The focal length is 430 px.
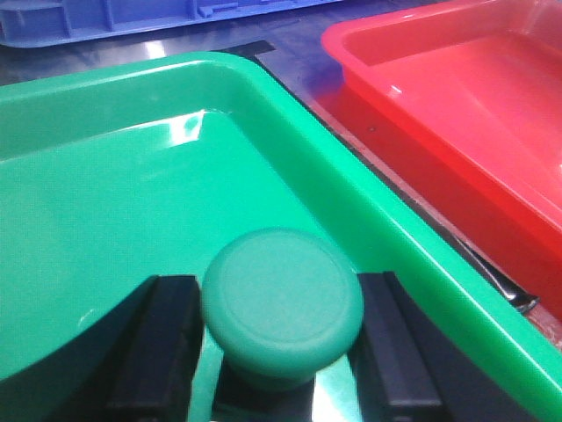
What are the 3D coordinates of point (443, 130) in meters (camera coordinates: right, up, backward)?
(0.093, 0.033, -0.235)

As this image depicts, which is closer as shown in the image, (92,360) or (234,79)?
(92,360)

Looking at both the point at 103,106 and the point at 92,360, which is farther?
the point at 103,106

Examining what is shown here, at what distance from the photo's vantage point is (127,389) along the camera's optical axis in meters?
0.08

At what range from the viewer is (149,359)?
8.6cm

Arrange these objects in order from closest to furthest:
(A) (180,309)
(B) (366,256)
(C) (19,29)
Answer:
(A) (180,309) → (B) (366,256) → (C) (19,29)

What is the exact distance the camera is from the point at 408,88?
32.1 centimetres

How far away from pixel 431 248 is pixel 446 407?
113mm

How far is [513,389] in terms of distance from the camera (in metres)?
0.15

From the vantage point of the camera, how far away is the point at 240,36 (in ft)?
1.17

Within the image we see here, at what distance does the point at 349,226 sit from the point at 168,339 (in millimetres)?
127

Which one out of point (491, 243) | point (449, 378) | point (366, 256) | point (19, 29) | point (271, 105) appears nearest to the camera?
point (449, 378)

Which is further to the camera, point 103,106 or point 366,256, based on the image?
point 103,106

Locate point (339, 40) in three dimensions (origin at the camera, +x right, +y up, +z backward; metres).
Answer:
(0.047, 0.105, -0.299)

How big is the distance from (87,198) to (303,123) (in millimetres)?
117

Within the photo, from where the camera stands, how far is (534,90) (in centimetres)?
33.7

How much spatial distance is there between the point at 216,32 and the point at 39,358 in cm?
27.8

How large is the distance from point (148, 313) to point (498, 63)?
0.36 metres

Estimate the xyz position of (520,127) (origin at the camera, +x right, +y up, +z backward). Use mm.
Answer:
(172, 45, -300)

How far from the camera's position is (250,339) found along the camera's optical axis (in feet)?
0.30

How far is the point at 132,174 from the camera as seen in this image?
232 mm

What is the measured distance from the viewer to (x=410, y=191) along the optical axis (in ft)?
0.81

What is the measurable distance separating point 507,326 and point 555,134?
0.653 feet
